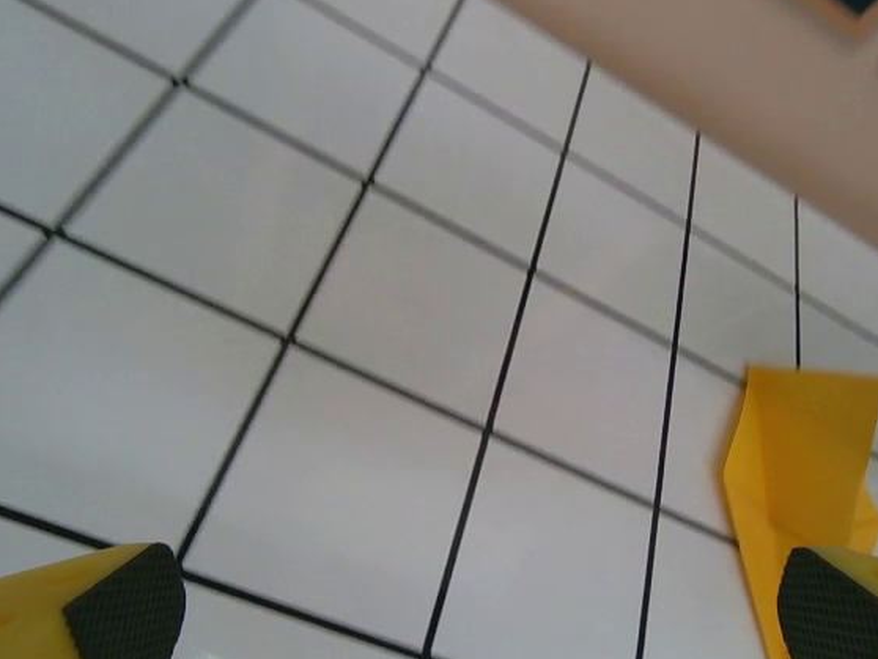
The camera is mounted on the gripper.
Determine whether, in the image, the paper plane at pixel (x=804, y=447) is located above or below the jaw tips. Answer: above
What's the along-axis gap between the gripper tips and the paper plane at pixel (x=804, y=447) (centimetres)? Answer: 21.6 centimetres
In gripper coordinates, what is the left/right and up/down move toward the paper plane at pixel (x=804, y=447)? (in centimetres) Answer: 18.3 centimetres right / 13.0 centimetres down
